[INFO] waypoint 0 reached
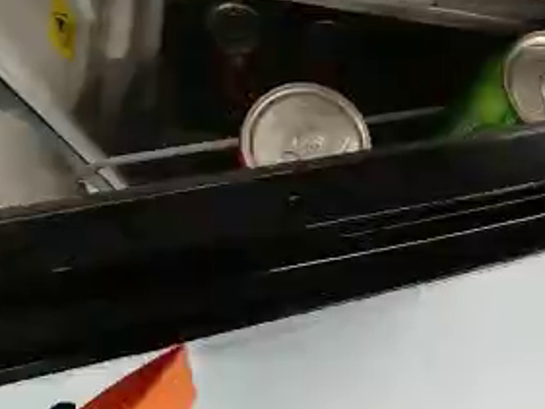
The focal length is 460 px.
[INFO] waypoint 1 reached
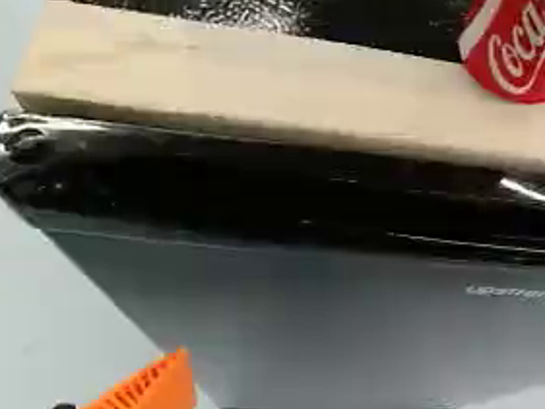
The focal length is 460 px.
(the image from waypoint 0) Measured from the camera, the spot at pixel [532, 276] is 36.1 in away.
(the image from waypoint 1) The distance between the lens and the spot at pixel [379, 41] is 9.6 in.
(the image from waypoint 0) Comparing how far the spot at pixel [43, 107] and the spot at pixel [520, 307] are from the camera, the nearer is the spot at pixel [43, 107].
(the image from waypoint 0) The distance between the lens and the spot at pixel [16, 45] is 10.5 in.
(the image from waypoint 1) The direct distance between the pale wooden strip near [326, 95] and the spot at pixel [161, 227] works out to 3.7 in.
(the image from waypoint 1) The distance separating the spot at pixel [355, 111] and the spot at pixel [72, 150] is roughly 4.7 in.
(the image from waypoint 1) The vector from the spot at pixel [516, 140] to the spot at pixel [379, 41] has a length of 3.4 in.
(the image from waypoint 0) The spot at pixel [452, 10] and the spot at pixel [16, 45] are 9.5 in apart.
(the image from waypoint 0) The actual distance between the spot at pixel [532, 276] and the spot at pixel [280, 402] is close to 23.5 in.
